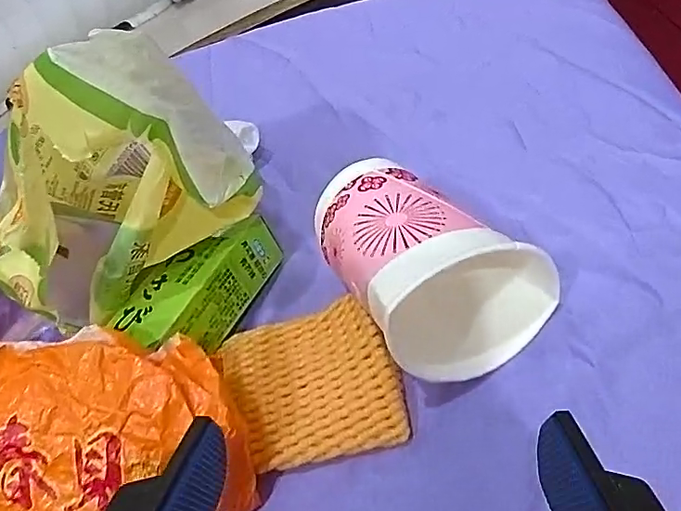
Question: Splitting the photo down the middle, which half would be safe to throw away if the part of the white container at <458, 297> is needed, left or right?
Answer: left

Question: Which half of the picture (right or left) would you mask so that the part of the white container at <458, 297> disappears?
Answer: right

